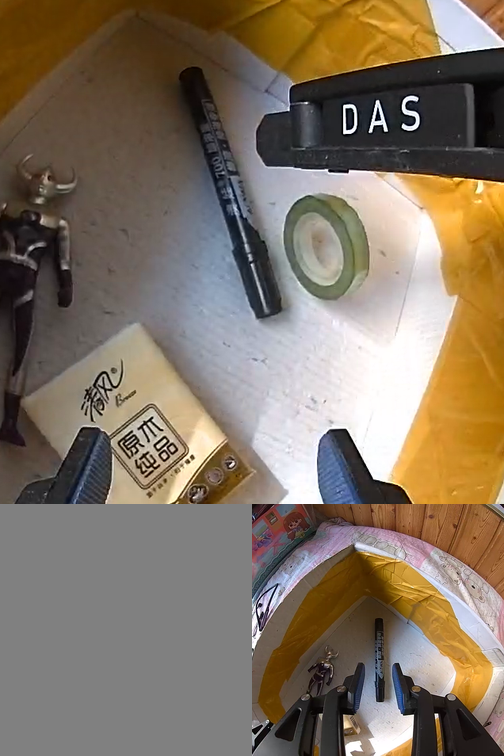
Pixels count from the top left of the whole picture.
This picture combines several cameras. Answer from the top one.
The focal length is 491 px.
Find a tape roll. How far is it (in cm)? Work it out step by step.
Position in the image: (326, 244)
Endpoints: (311, 195), (341, 296)
Span in pixels = √((341 - 311)² + (296 - 195)²) = 105 px
Actual span ≈ 4.7 cm
Distance from the camera = focal length × actual span / span in pixels = 491 × 4.7 / 105 = 22.0 cm
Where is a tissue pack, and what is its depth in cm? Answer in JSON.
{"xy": [138, 428], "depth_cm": 16.3}
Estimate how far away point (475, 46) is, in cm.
17.7
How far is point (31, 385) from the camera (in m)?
0.177
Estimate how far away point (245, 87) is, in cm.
25.4
